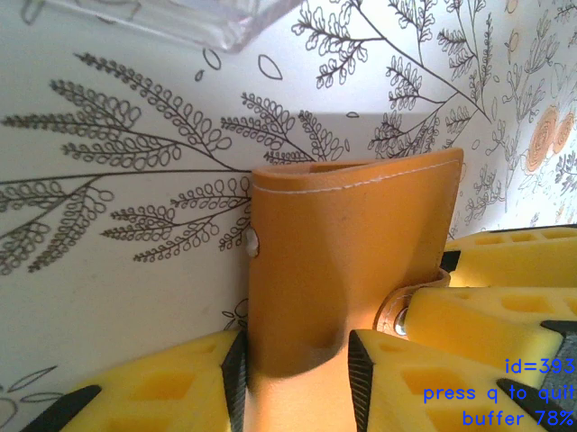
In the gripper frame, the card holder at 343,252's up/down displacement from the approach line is 2.8 centimeters up.
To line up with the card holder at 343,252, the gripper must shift right.
